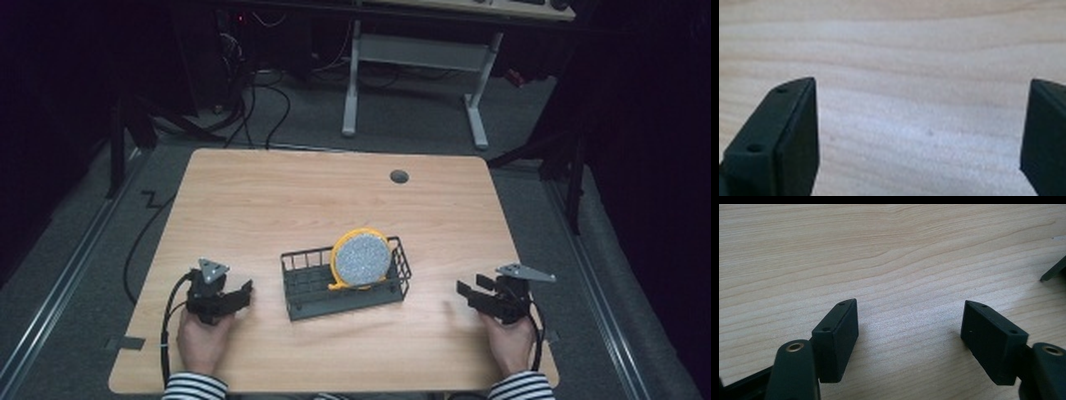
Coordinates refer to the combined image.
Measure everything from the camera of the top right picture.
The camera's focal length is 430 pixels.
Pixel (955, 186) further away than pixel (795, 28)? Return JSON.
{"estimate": false}
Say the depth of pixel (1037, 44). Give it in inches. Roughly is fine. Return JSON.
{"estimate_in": 6}
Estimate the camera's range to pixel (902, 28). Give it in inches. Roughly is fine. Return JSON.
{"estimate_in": 7}
